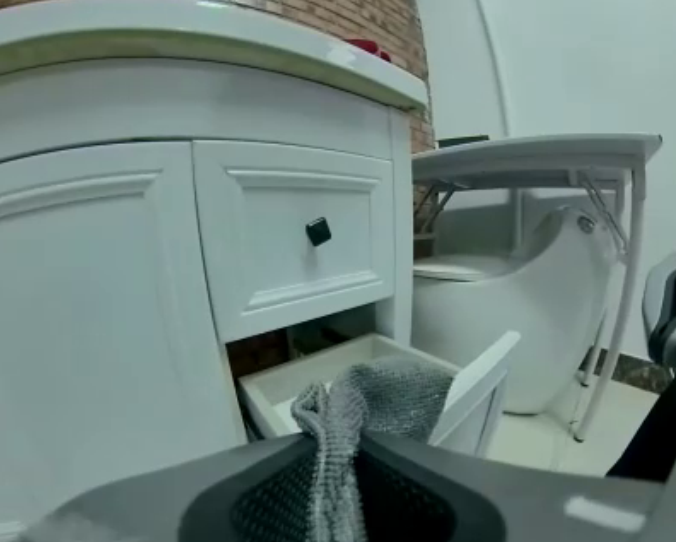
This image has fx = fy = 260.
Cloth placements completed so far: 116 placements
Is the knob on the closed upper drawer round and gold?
No, it's dark and squarish.
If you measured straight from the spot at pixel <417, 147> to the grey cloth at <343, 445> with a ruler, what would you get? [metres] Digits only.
1.366
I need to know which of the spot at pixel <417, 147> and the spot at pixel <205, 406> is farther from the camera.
spot at pixel <417, 147>
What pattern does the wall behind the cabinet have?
A brick pattern
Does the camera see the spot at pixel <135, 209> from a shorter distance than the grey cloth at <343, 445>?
No
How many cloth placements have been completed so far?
So far, 116 placements have been completed.
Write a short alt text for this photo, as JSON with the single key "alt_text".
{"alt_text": "A gripper holding a grey cloth at an open drawer of a white cabinet"}
